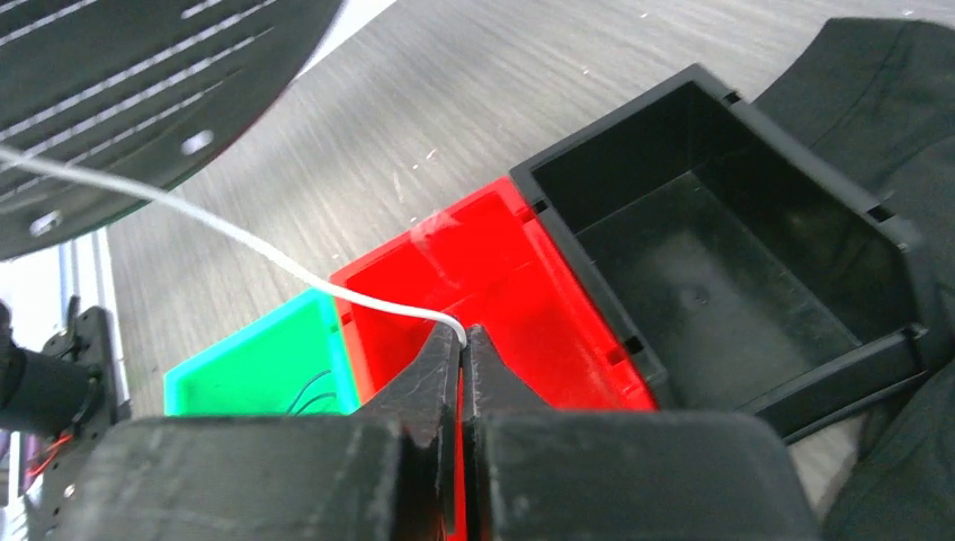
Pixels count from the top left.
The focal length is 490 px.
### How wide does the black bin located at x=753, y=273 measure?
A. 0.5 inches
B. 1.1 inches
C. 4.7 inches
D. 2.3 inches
C

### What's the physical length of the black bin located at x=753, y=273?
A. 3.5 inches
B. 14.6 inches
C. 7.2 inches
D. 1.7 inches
C

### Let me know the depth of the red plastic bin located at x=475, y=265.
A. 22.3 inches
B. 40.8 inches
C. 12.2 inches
C

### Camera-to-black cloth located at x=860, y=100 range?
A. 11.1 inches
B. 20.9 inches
A

